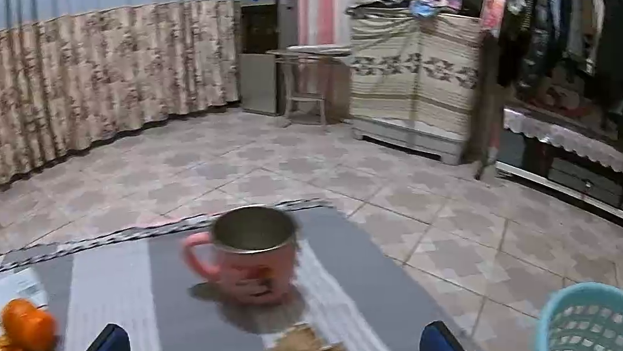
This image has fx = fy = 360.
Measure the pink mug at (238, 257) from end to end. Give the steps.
Actual size ≈ 8.7 cm
Opposite edges: (238, 301), (240, 208)
Apparent size = sqrt((240 - 238)^2 + (301 - 208)^2) = 93 px
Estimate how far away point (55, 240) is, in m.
1.280
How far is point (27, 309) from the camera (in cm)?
25.2
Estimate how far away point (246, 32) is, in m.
2.568
